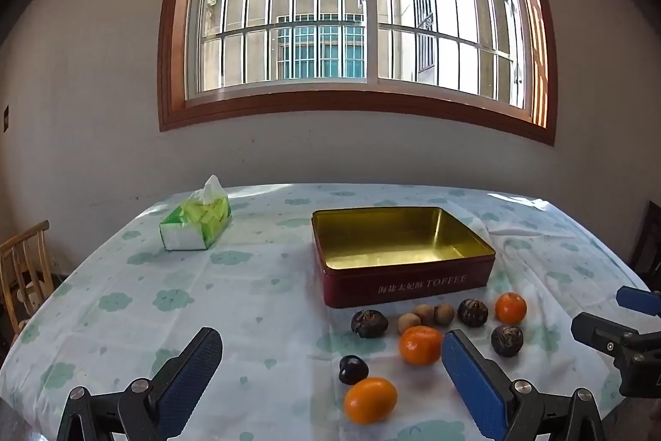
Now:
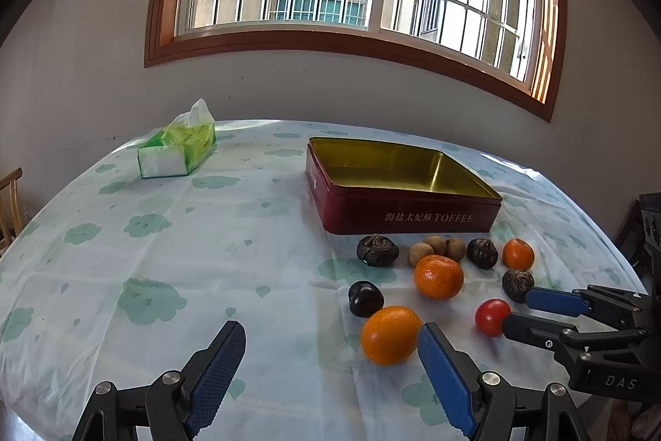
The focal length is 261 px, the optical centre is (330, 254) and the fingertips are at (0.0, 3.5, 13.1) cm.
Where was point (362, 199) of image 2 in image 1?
[355, 278]
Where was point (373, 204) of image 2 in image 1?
[366, 280]
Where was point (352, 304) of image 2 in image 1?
[340, 375]
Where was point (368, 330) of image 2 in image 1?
[349, 397]
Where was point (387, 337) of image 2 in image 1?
[366, 403]
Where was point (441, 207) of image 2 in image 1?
[432, 273]
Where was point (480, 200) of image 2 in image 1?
[472, 259]
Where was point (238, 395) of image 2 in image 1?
out of view
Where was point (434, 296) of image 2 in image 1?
[415, 363]
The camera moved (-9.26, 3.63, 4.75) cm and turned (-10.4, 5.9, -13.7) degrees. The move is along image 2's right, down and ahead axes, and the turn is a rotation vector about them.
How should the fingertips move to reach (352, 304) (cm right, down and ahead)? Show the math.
In image 1: (340, 375)
Lens distortion: too large to triangulate
Depth by eye ≈ 17.6 cm
Right of the camera = (x - centre x) · depth / focal length = (352 - 330) · 17.6 / 261 = 1.5 cm
Down from the camera = (y - centre y) · depth / focal length = (304 - 254) · 17.6 / 261 = 3.4 cm
Offset = (right, down, depth) - fingertips = (1.5, 3.4, 17.6) - (0.0, 3.5, 13.1) = (1.5, -0.1, 4.5) cm
Is that point where the fingertips would close? no
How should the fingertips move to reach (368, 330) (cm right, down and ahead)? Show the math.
In image 1: (349, 397)
Lens distortion: too large to triangulate
Depth by eye ≈ 14.8 cm
Right of the camera ≈ 2.2 cm
Down from the camera ≈ 4.5 cm
Offset = (right, down, depth) - fingertips = (2.2, 4.5, 14.8) - (0.0, 3.5, 13.1) = (2.2, 1.0, 1.7) cm
Is that point where the fingertips would close? maybe
